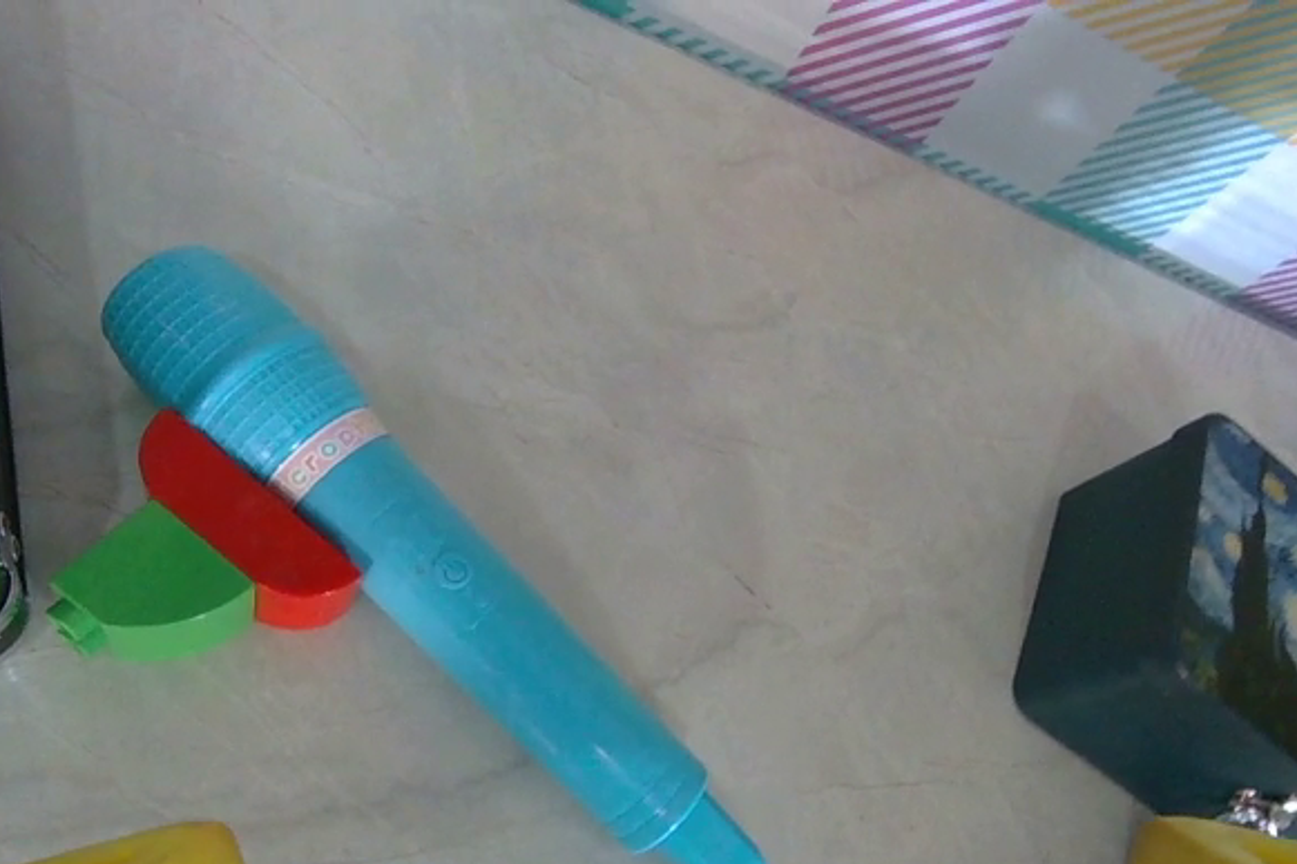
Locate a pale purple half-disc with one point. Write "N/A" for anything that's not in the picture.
N/A
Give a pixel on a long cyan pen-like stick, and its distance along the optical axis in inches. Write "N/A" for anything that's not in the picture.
column 425, row 561, 9.0 inches
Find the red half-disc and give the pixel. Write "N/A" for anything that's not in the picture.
column 246, row 525
